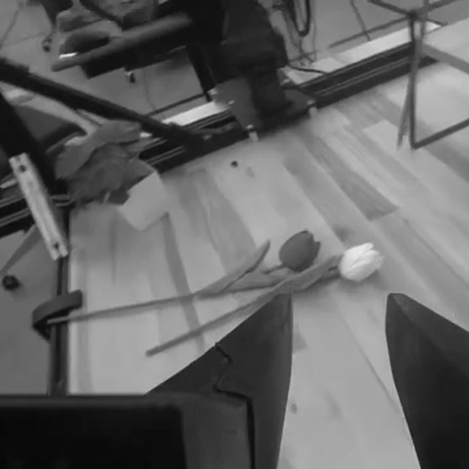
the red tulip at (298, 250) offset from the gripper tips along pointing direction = 325 millimeters
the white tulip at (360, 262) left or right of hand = right
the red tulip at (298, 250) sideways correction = left: 12 millimeters
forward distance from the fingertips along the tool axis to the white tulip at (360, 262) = 292 millimeters
